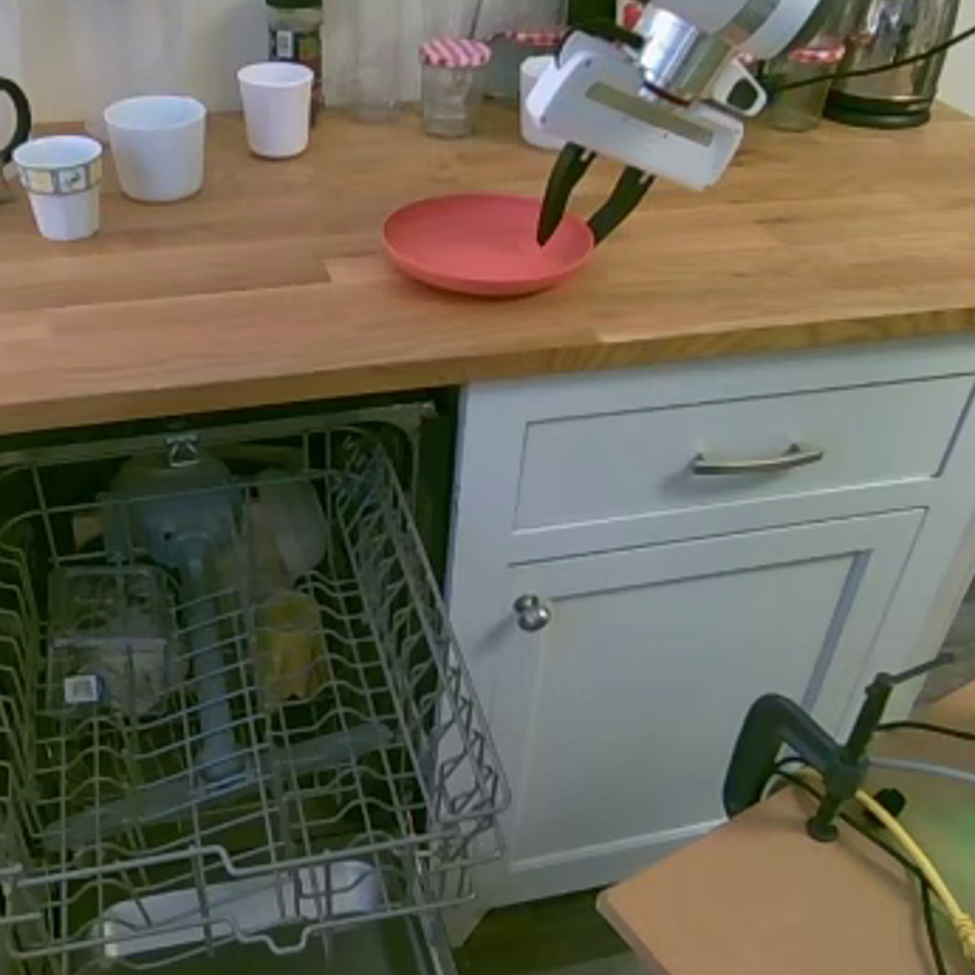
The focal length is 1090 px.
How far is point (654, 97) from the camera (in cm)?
91.1
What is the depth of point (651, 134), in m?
0.944
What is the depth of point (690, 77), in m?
0.888
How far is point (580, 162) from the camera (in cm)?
95.6
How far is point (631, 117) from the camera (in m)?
0.930
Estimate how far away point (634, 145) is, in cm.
94.8
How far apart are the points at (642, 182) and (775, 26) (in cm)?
21.3
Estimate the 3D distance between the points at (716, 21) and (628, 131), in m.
0.153
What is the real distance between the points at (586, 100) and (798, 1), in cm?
18.6
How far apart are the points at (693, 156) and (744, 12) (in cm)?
19.8
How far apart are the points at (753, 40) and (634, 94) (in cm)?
13.3
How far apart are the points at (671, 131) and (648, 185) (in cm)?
5.4
